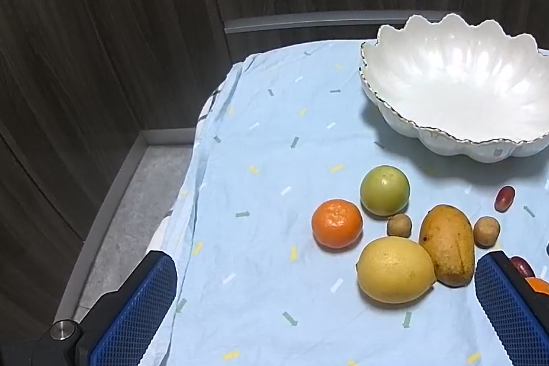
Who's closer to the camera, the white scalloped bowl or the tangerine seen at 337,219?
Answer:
The tangerine.
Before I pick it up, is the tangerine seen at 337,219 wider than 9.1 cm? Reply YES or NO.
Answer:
NO.
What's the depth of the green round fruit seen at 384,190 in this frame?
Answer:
Approx. 32.7 cm.
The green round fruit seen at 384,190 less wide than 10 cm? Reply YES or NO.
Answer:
YES.
